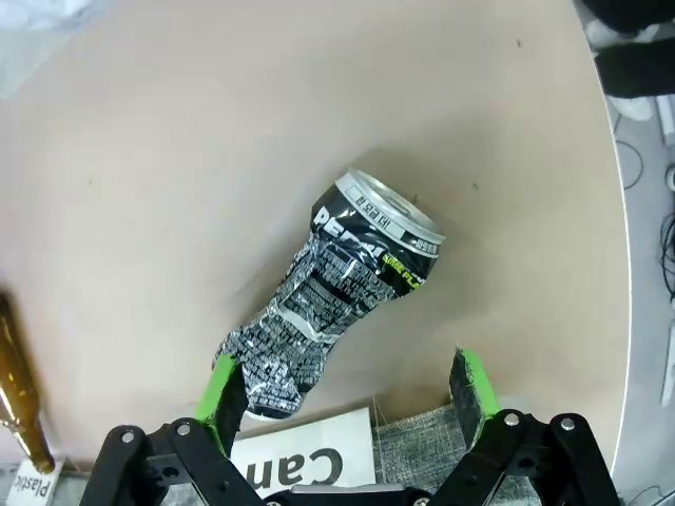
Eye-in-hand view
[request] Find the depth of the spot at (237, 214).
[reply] Roughly 20.6cm
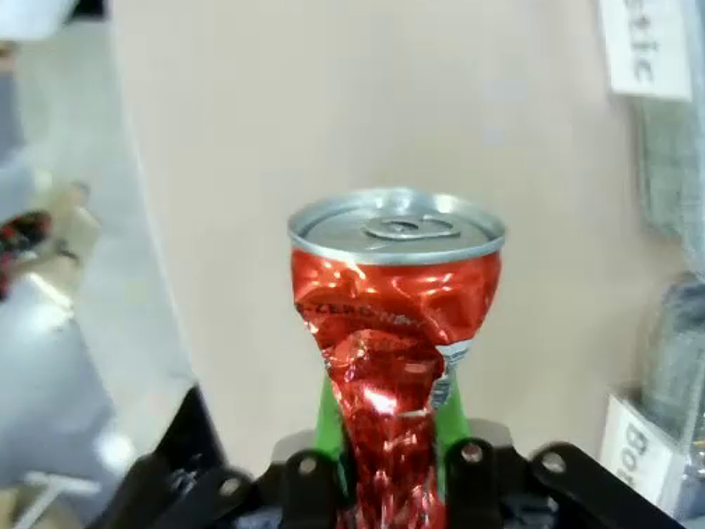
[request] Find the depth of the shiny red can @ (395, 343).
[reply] Roughly 10.6cm
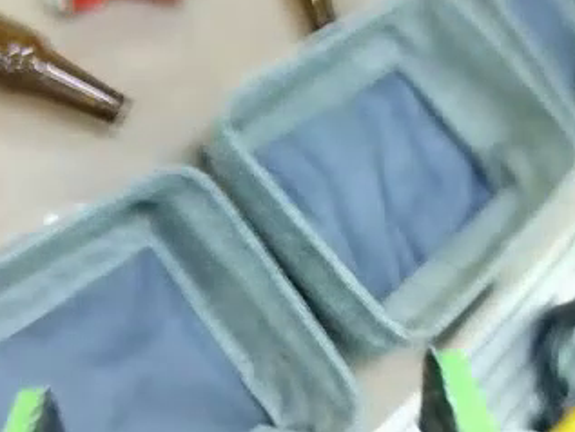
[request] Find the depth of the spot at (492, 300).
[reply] Roughly 61.2cm
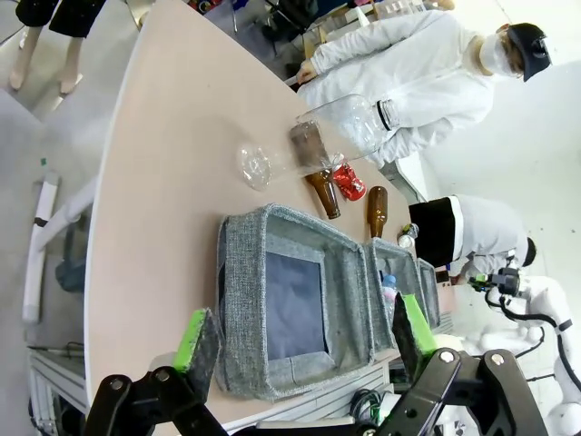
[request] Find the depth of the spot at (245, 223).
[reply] Roughly 37.4cm
